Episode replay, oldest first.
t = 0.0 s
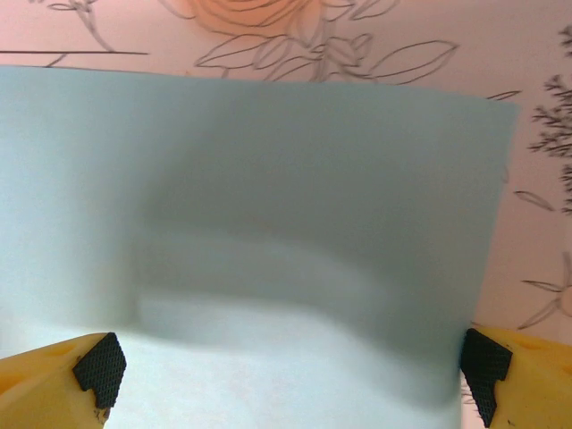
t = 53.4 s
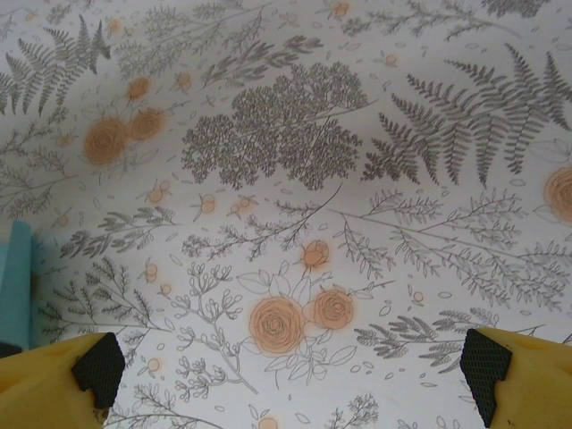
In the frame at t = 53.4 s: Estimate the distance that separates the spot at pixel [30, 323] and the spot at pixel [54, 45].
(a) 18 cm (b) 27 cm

(b)

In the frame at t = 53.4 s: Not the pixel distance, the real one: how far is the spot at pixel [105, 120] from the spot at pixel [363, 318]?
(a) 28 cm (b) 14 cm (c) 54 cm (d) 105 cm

(a)

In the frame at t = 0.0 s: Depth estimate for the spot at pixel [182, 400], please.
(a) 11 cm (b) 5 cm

(a)

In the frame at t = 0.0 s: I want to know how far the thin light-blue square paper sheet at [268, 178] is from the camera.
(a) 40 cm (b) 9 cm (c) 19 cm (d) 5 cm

(b)

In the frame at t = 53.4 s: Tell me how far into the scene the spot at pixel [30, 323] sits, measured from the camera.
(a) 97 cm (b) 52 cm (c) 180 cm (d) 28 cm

(d)

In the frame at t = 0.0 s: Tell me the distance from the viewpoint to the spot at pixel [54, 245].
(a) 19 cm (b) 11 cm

(b)

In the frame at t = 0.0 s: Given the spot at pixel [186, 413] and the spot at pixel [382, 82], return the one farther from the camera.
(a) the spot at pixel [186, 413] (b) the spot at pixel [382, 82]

(a)

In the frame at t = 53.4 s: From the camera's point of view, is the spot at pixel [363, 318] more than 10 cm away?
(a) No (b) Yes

(b)

